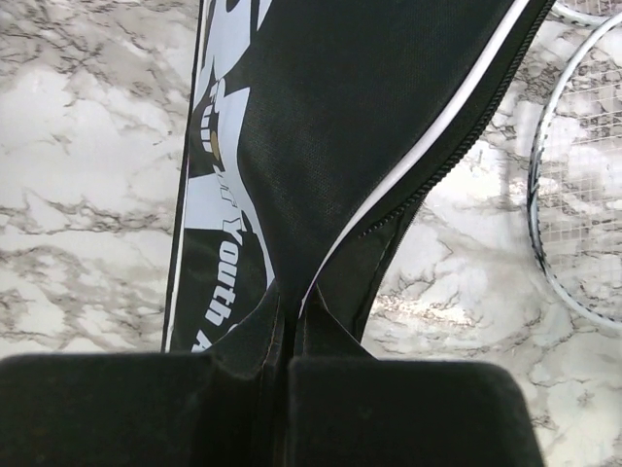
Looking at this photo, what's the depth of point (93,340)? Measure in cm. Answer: 31 cm, roughly.
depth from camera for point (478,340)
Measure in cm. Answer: Its depth is about 33 cm.
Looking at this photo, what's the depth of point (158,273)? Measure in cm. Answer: Estimated at 31 cm.
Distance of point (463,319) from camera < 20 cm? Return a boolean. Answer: False
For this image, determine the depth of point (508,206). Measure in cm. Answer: Point (508,206) sits about 31 cm away.
